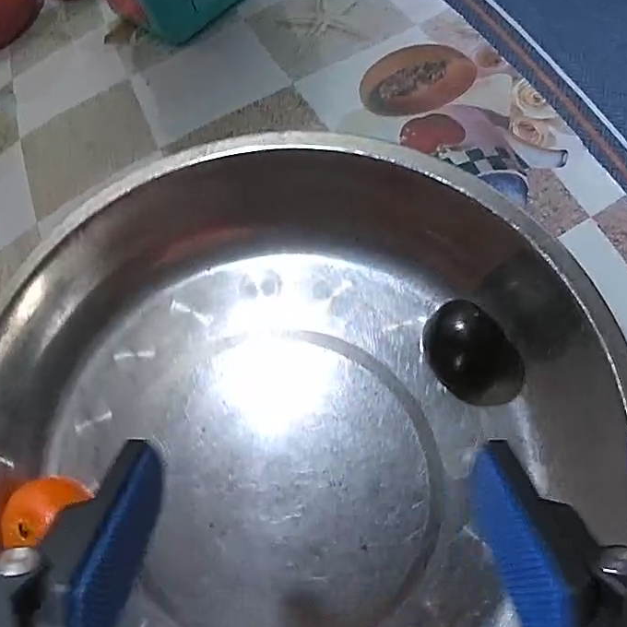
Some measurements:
Looking at this photo, what's the depth of the orange located at column 36, row 504?
Answer: 160 mm or so.
For a two-finger grasp, how wide is the small dark round fruit located at column 477, row 362?
Answer: The small dark round fruit located at column 477, row 362: about 25 mm.
So how far is the small dark round fruit located at column 477, row 362 from the orange located at column 36, row 504?
Answer: Best guess: 147 mm.
